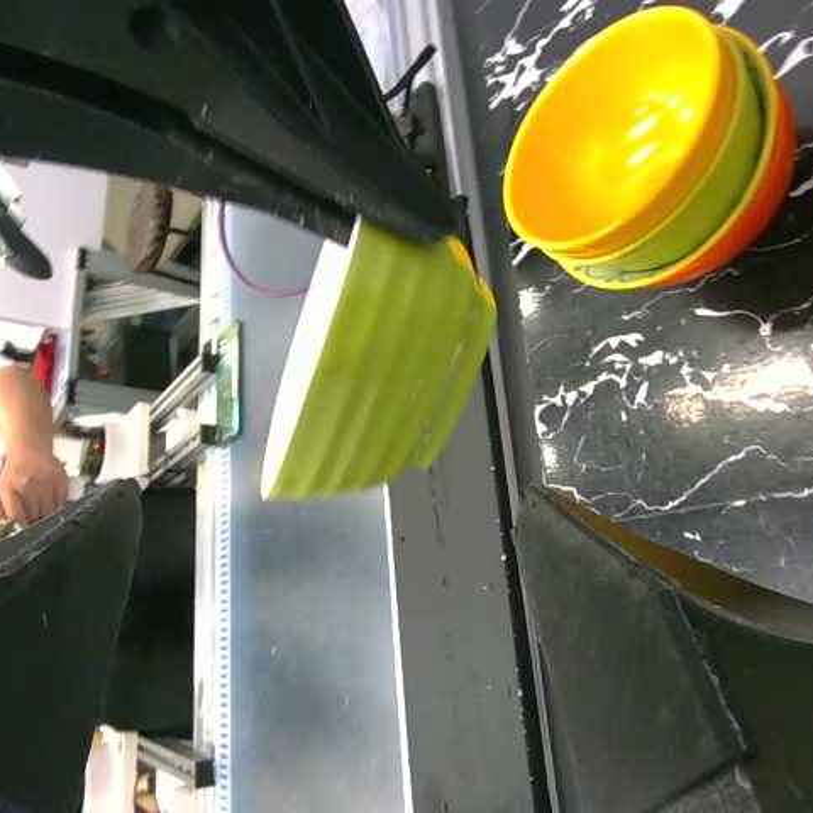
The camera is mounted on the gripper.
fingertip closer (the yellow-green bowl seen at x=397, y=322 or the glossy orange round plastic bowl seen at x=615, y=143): The yellow-green bowl.
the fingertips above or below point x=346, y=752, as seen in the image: Above.
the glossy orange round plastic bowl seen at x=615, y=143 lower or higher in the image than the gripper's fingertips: Higher.
